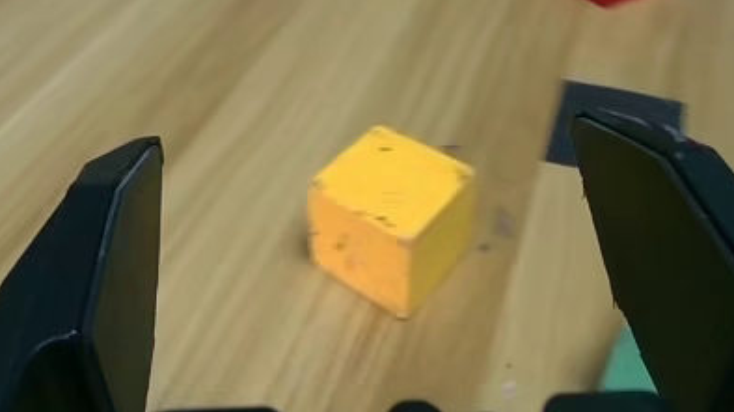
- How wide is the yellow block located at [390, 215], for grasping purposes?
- Best guess: 5.6 cm.
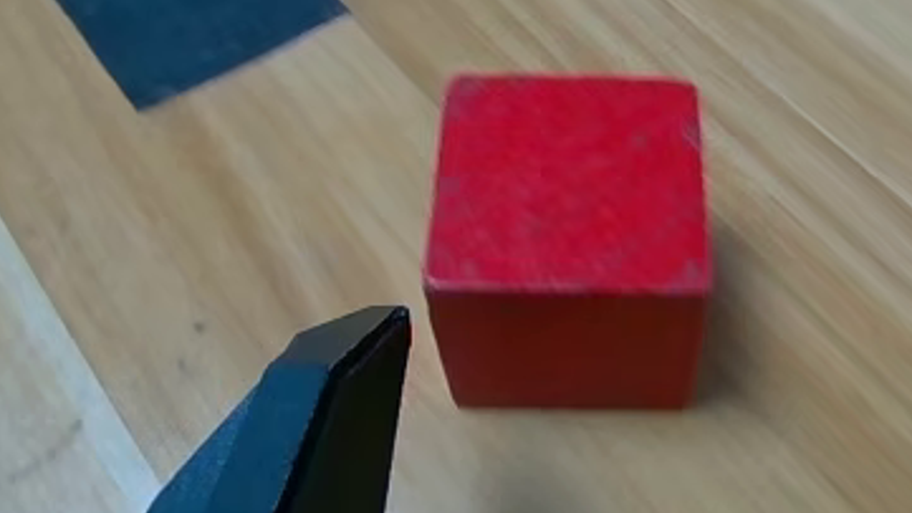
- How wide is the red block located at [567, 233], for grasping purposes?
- Best guess: 3.9 cm.
